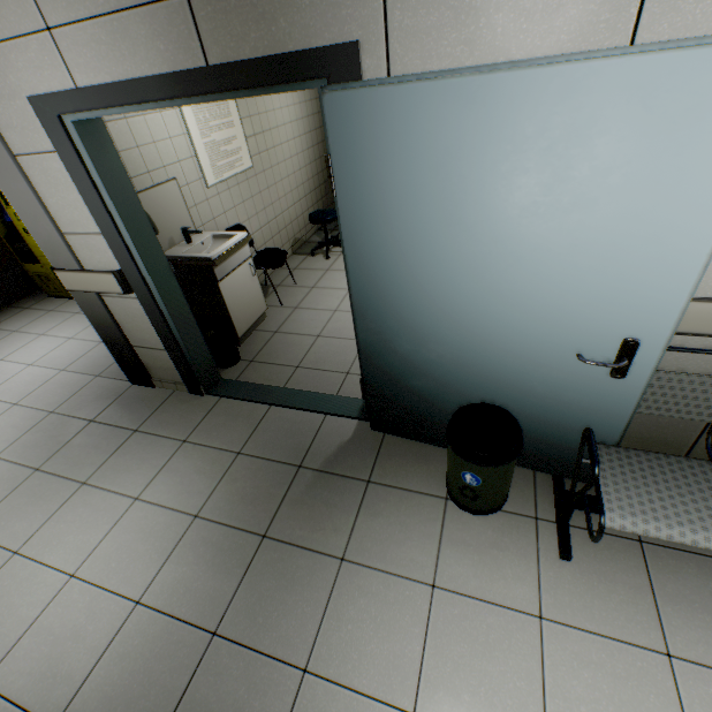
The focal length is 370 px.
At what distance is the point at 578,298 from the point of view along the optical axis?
1549 mm

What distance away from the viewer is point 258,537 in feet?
7.20

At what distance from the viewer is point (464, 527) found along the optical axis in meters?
2.09

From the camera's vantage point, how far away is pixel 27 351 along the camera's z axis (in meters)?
4.28

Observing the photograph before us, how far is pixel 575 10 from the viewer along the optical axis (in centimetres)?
119

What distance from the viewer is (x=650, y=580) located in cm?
178

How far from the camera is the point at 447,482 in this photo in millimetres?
2199

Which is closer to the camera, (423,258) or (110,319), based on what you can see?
(423,258)

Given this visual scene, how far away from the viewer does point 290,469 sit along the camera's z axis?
2550 mm

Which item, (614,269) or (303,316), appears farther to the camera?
(303,316)

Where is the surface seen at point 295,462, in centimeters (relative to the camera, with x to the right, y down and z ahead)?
(-42, 75, 259)

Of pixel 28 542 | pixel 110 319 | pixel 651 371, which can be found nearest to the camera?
pixel 651 371

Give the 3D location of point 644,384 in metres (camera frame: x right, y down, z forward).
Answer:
(1.31, 0.13, 1.66)

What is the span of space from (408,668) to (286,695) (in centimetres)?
55

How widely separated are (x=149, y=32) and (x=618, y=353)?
2493 mm

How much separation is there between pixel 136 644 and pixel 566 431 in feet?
8.10

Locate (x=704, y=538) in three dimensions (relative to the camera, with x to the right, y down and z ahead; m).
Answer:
(1.42, 0.75, 1.48)

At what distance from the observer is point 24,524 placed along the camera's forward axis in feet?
8.09

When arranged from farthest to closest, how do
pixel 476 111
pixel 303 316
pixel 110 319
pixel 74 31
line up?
pixel 303 316 → pixel 110 319 → pixel 74 31 → pixel 476 111

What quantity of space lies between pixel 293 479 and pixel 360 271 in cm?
146

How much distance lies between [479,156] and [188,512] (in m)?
2.55

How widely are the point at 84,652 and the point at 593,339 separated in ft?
9.42

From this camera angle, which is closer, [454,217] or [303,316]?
[454,217]
